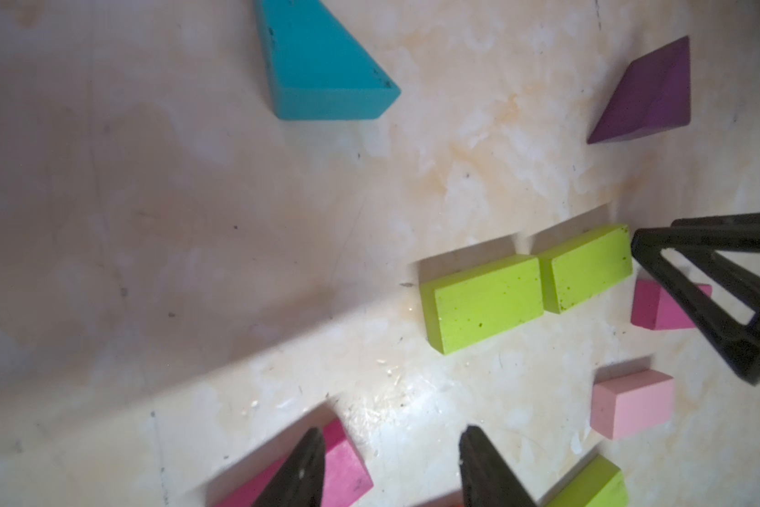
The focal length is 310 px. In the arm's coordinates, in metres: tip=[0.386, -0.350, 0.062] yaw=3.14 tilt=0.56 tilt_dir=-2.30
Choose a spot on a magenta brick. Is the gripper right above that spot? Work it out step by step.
Magenta brick: pixel (342, 470)
Where the gripper would land: (352, 384)
Error right in the image ≈ -0.008 m
Error up in the image ≈ -0.027 m
Image right, in the arm's axes = (cos(yaw), sin(yaw)) = (cos(3.14), sin(3.14)) = (-1.000, 0.002)
Image up, in the arm's axes = (-sin(yaw), cos(yaw)) = (-0.002, -1.000)
Move = error right × image right + error up × image up = -0.008 × (-1.000, 0.002) + (-0.027) × (-0.002, -1.000) = (0.008, 0.027) m
Goal = tip + move = (0.386, -0.350) + (0.008, 0.027) = (0.394, -0.323) m
Length of the move = √(0.008² + 0.027²) = 0.028 m
Lined up (within 0.02 m)? 0.028 ≥ 0.02, so no
